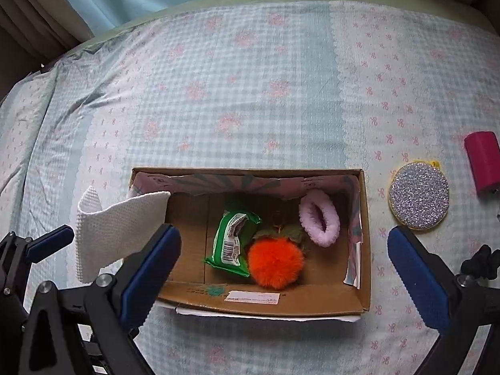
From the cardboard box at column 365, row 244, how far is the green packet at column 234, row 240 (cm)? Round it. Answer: 17 cm
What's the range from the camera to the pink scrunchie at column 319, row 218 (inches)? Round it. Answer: 13 in
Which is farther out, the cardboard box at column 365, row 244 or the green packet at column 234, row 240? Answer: the green packet
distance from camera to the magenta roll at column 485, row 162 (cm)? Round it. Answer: 30 cm
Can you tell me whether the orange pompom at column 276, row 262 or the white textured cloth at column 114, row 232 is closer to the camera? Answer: the white textured cloth
